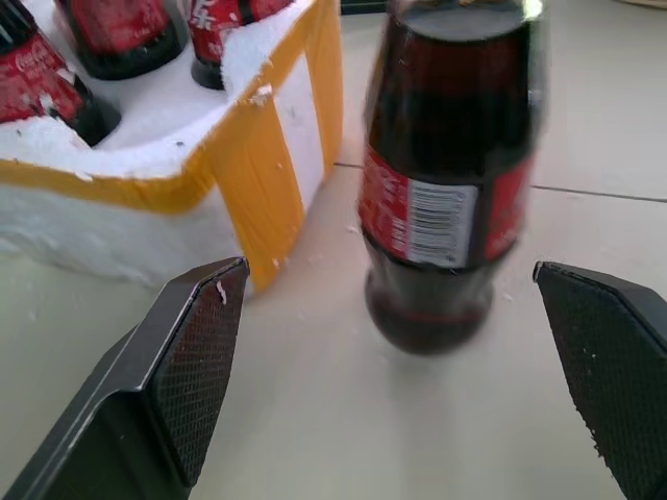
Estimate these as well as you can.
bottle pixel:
x=449, y=208
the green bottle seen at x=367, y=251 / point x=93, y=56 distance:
not in this picture
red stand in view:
0
